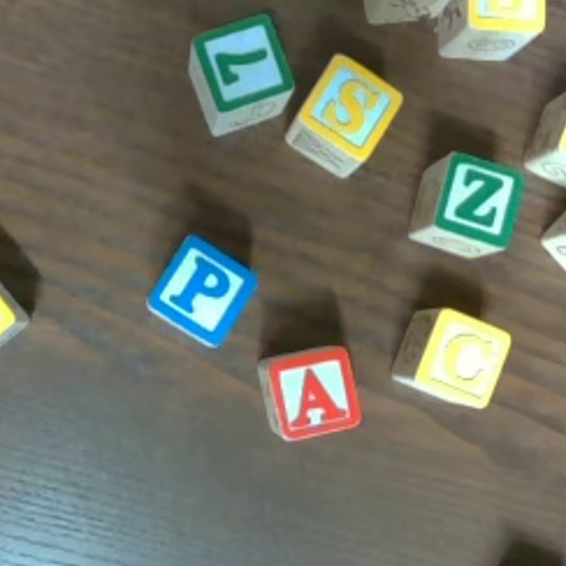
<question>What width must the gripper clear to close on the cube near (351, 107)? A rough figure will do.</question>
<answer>0.03 m</answer>
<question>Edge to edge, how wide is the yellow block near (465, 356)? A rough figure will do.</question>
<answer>0.03 m</answer>
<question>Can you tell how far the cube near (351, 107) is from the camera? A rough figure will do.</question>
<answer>0.27 m</answer>
